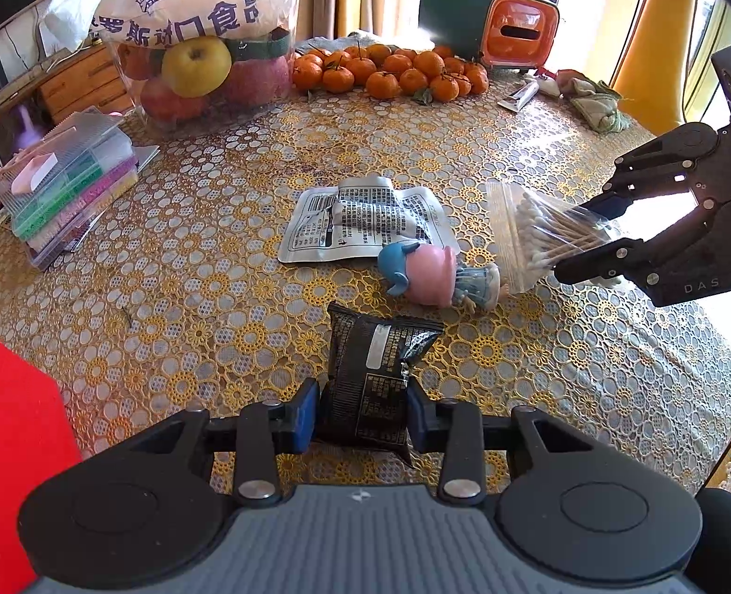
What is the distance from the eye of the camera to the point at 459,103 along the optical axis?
358mm

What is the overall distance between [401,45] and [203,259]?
0.476m

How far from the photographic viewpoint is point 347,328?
0.156 m

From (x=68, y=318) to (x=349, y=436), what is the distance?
0.715ft

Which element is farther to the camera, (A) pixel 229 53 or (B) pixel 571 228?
(A) pixel 229 53

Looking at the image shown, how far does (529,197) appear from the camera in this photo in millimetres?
201

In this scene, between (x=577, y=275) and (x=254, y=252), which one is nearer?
(x=577, y=275)

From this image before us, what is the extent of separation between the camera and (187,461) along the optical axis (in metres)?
0.062

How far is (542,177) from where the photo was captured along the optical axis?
0.289 meters

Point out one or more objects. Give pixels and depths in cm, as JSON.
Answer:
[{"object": "worktop", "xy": [175, 253], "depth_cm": 21.8}, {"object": "black snack packet", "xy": [369, 388], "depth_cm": 14.0}]

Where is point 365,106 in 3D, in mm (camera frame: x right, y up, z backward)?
(1, 204, -335)

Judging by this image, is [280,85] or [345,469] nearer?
[345,469]

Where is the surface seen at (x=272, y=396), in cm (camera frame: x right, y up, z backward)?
(-4.8, -5.1, -17.1)

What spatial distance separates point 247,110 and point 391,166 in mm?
178

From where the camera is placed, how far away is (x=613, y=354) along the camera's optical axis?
192mm

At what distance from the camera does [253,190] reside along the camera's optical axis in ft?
0.831

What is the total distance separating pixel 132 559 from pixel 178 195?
0.277m

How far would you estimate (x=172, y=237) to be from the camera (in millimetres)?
226
